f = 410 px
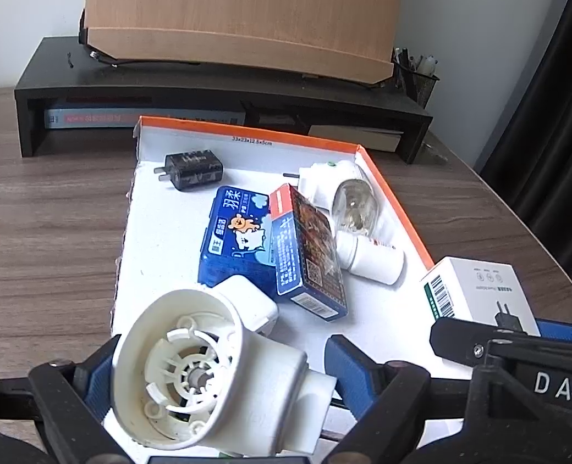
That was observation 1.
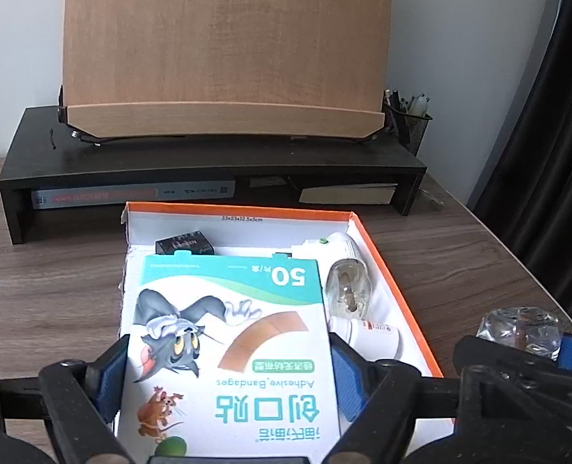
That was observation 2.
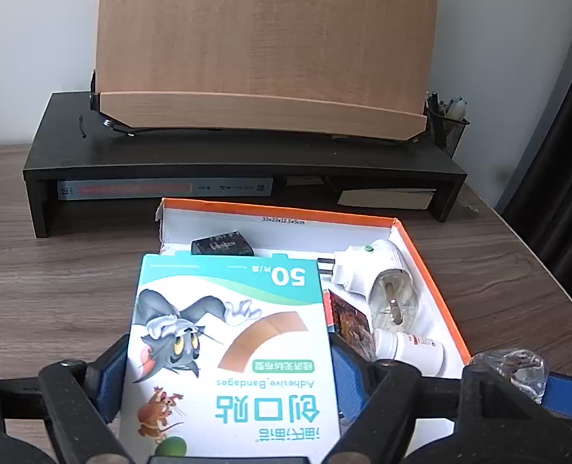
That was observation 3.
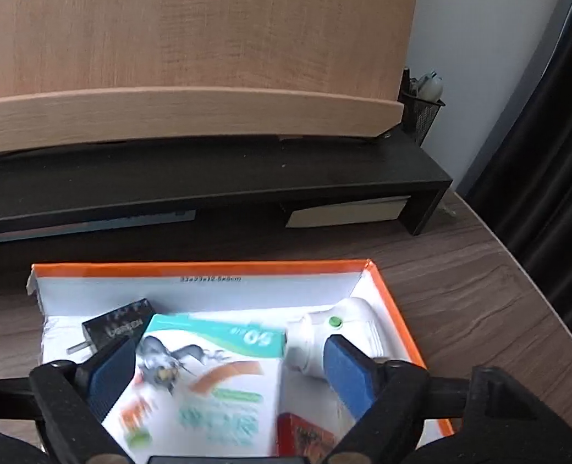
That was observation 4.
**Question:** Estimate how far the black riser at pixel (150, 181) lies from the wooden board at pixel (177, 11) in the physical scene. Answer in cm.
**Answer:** 12.1 cm.

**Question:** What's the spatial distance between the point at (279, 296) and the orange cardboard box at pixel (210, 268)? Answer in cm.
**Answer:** 5.8 cm.

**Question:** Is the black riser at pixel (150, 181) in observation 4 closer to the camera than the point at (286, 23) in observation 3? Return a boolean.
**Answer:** True

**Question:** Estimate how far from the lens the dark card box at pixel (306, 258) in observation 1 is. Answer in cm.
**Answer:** 27.0 cm.

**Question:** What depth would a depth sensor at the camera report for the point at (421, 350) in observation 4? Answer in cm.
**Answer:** 31.7 cm.

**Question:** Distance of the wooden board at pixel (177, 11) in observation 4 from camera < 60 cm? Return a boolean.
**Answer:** True

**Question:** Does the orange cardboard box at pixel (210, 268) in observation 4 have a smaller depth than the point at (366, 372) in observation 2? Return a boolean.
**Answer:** False

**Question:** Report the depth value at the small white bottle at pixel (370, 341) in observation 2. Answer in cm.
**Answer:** 31.6 cm.

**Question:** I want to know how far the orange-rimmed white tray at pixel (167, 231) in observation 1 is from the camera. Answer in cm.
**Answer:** 32.1 cm.

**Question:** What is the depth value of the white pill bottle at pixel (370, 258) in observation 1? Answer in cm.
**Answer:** 32.4 cm.

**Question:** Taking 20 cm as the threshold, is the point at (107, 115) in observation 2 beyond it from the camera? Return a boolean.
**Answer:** True

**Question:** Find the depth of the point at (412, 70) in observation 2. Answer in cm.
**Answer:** 68.1 cm.

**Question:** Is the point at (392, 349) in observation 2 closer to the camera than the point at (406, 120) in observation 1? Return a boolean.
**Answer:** True

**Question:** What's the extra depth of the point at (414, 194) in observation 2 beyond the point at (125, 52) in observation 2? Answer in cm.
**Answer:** 16.4 cm.

